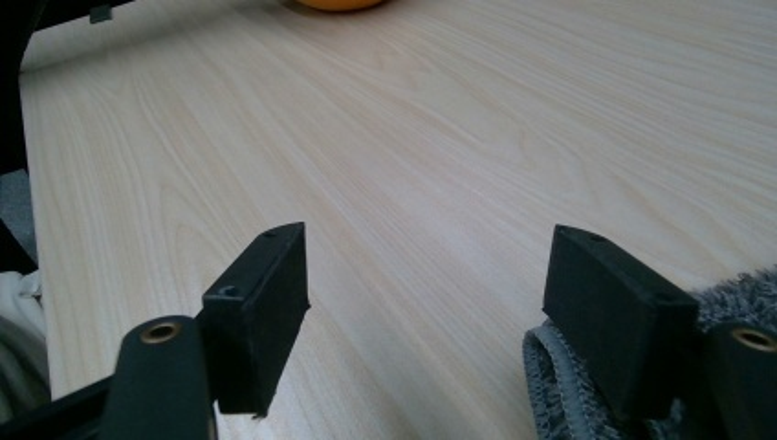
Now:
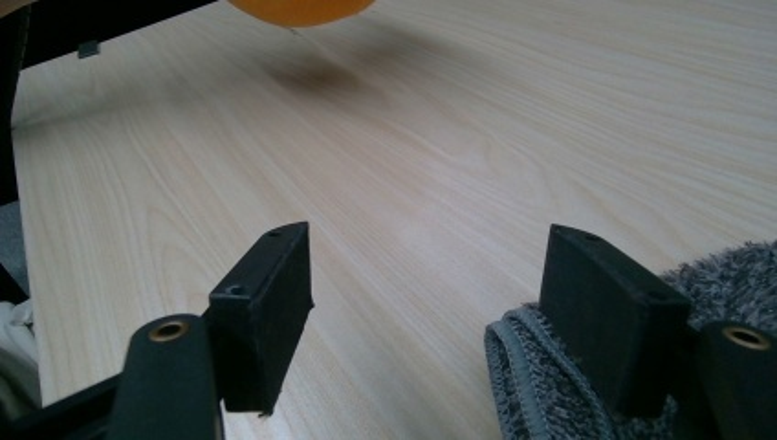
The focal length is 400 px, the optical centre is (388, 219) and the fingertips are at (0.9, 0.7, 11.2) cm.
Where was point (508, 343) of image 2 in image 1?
[554, 353]
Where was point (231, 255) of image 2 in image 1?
[248, 238]
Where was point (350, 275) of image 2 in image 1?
[375, 266]
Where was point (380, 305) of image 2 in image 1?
[406, 300]
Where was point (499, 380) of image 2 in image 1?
[538, 390]
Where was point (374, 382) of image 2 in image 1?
[400, 382]
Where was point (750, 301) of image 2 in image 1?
out of view
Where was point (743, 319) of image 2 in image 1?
out of view
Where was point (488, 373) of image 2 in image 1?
[525, 380]
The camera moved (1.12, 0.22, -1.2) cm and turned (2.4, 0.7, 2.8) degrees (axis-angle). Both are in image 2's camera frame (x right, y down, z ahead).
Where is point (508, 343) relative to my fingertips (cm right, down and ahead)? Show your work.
Match in image 1: (554, 353)
Lens distortion: small
Corrected for the turn = (554, 353) rotated by (-2.4, -0.7, -2.8) degrees = (557, 363)
Disparity in x = 557 − 508 = 49 px
Pixels from centre = 557 − 388 = 169 px
Depth = (focal length × move right − pixels from centre × move ahead) / disparity = (400 × 1.12 − 169 × (-1.2)) / 49 = (448 − (-202.8)) / 49 = 650.8 / 49 = 13.3 cm
Right of the camera = (x − centre x) × depth / focal length = (508 − 388) × 13.3 / 400 = 4.0 cm
Down from the camera = (y − centre y) × depth / focal length = (343 − 219) × 13.3 / 400 = 4.1 cm
Offset = (right, down, depth) − fingertips = (4.0, 4.1, 13.3) − (0.9, 0.7, 11.2) = (3.1, 3.4, 2.1) cm
Would closing now pinch that exact spot? no
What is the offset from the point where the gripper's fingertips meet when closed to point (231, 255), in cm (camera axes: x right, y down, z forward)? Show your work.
Match in image 1: (248, 238)
Lens distortion: small
Corrected for the turn = (248, 238) rotated by (-2.4, -0.7, -2.8) degrees = (244, 262)
Disparity in x = 244 − 231 = 13 px
Pixels from centre = 244 − 388 = -144 px
Depth = (focal length × move right − pixels from centre × move ahead) / disparity = (400 × 1.12 − (-144) × (-1.2)) / 13 = (448 − 172.8) / 13 = 275.2 / 13 = 21.2 cm
Right of the camera = (x − centre x) × depth / focal length = (231 − 388) × 21.2 / 400 = -8.3 cm
Down from the camera = (y − centre y) × depth / focal length = (255 − 219) × 21.2 / 400 = 1.9 cm
Offset = (right, down, depth) − fingertips = (-8.3, 1.9, 21.2) − (0.9, 0.7, 11.2) = (-9.2, 1.2, 10.0) cm
Would closing now pinch that exact spot? no
